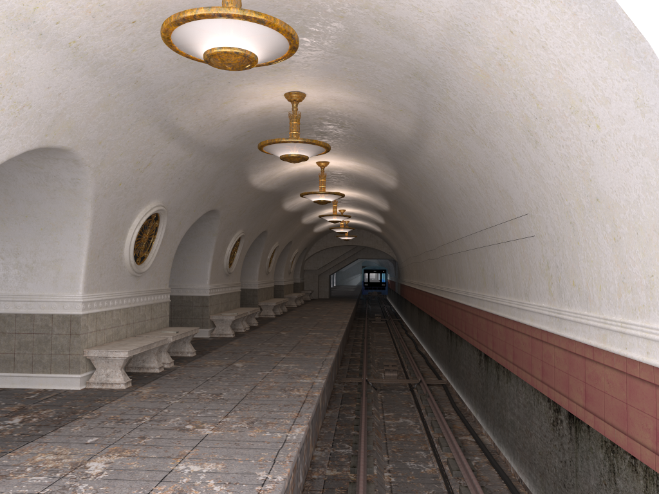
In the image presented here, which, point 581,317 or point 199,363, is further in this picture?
point 199,363

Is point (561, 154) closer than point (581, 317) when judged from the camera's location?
Yes

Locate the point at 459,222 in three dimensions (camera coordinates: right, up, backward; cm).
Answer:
(223, 42, -983)

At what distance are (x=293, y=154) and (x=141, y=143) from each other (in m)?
1.96

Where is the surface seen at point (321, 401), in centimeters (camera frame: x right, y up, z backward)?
(-11, -203, -753)

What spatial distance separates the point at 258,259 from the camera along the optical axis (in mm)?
19392

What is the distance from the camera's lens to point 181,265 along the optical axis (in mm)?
13513

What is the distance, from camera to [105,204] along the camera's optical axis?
755 centimetres

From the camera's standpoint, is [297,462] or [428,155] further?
[428,155]

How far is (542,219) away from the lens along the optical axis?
557 centimetres

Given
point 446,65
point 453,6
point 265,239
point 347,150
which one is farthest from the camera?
point 265,239

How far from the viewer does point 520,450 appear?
23.7 feet

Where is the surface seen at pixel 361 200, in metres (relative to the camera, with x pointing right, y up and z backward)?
(1.06, 1.52, -18.60)

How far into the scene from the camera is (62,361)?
7.45m

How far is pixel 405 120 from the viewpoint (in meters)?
7.71

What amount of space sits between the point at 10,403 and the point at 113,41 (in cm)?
430

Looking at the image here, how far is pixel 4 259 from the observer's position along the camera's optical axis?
7.55 metres

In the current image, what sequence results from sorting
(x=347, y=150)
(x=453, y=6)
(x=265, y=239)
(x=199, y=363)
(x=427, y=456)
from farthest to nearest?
(x=265, y=239) → (x=347, y=150) → (x=199, y=363) → (x=427, y=456) → (x=453, y=6)

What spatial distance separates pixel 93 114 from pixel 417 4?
3591 mm

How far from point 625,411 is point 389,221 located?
1671 centimetres

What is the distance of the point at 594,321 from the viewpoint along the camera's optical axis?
4613 millimetres

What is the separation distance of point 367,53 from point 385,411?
7.35 meters

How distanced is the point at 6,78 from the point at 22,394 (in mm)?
4171
